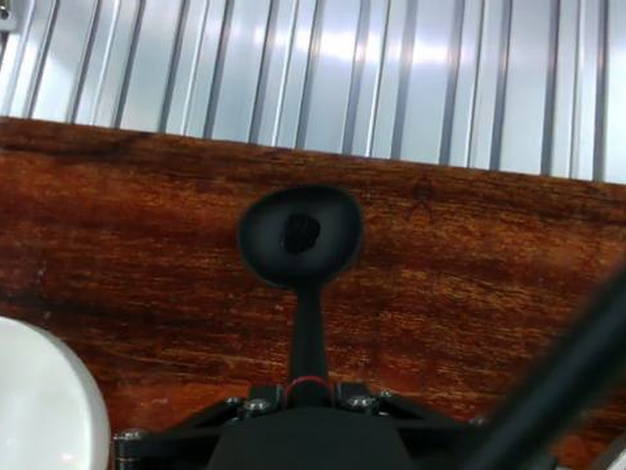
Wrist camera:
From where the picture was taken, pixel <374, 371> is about 45 centimeters away.
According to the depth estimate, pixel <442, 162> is 48 centimeters from the camera.
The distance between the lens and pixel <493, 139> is 49 centimeters.
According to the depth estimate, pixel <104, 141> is 51 centimeters from the camera.
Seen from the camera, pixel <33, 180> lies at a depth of 50 centimeters.
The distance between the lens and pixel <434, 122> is 49 centimeters.
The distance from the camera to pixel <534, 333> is 45 centimeters.
